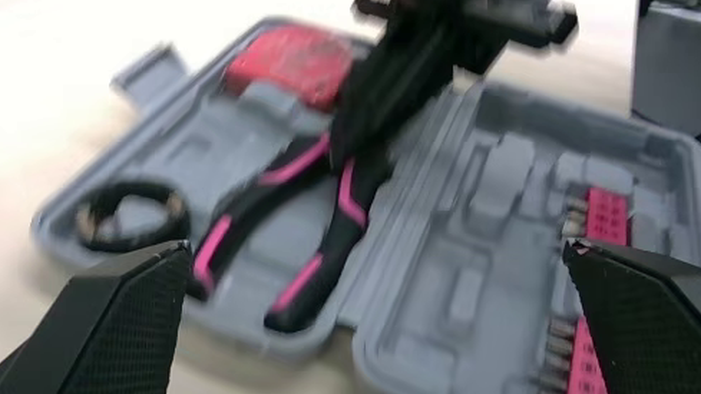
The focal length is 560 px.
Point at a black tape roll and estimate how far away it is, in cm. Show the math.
Position in the image: (98, 207)
Opposite edges: (76, 217), (189, 217)
Apparent size = 189 − 76 = 113 px
Actual size ≈ 4.4 cm
Distance from the camera = focal length × actual size / apparent size = 560 × 4.4 / 113 = 21.8 cm
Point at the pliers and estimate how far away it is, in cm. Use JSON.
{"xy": [301, 164], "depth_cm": 24.3}
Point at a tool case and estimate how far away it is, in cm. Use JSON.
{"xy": [455, 285], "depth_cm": 21.4}
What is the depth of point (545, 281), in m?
0.220
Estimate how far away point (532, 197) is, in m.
0.254
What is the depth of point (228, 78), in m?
0.294
